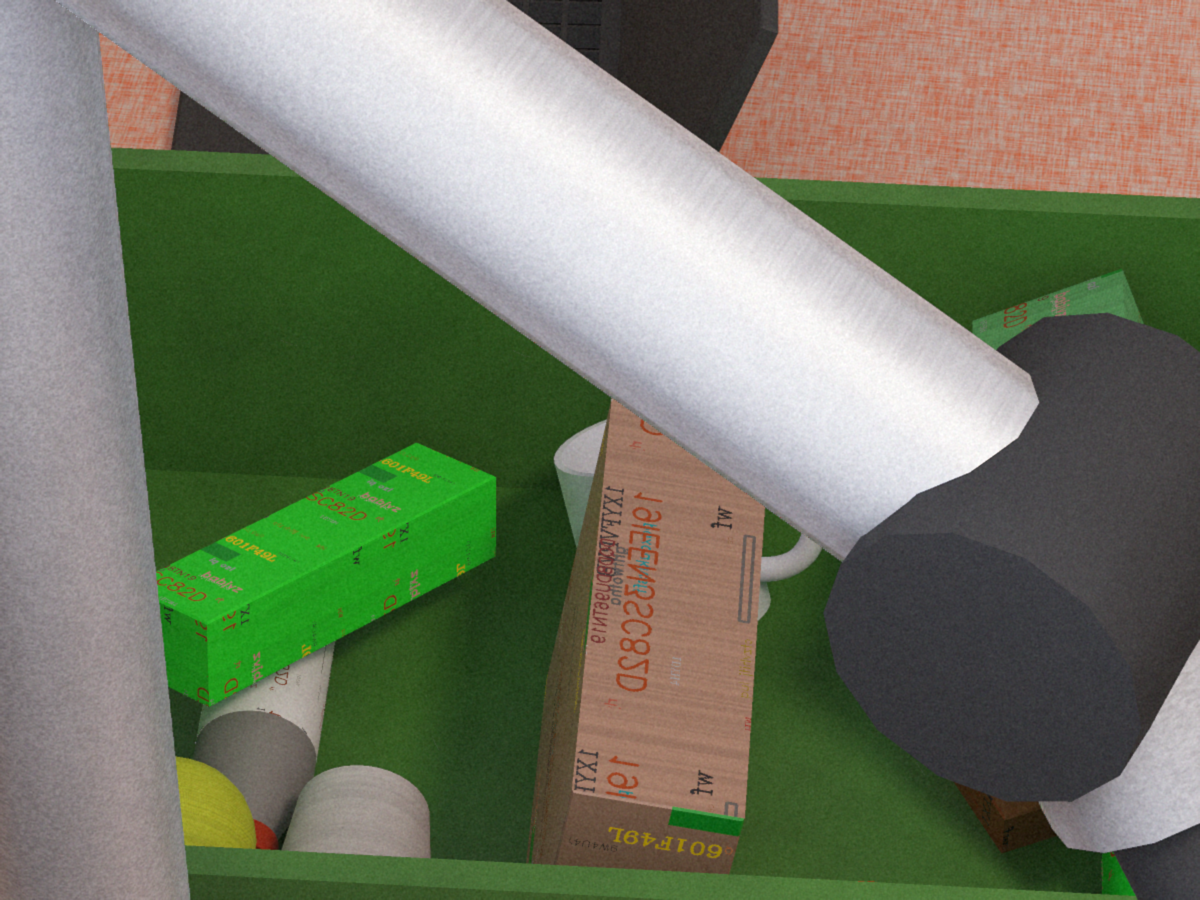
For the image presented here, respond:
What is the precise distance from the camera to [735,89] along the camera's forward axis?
2029 millimetres

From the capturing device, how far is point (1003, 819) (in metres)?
1.90

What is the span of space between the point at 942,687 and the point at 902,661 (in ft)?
0.04

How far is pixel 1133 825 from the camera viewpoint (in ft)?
4.05

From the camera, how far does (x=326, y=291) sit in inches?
78.92

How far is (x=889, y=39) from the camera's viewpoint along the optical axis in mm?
2313

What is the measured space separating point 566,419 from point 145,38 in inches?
32.85

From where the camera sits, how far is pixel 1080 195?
6.421ft

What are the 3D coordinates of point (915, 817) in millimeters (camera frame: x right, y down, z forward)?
(127, 147, 1929)

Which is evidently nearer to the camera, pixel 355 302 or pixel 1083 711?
pixel 1083 711

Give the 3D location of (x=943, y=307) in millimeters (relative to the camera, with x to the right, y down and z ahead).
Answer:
(142, -59, 1987)

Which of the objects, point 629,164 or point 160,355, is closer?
point 629,164

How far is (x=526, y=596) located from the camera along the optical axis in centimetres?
202.2

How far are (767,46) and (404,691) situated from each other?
0.31 meters

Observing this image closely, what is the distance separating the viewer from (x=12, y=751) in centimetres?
143.1

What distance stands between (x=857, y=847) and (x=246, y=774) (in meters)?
0.24

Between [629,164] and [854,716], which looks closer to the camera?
[629,164]

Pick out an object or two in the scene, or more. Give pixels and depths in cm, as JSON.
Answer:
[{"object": "box", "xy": [321, 569], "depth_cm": 189.8}]
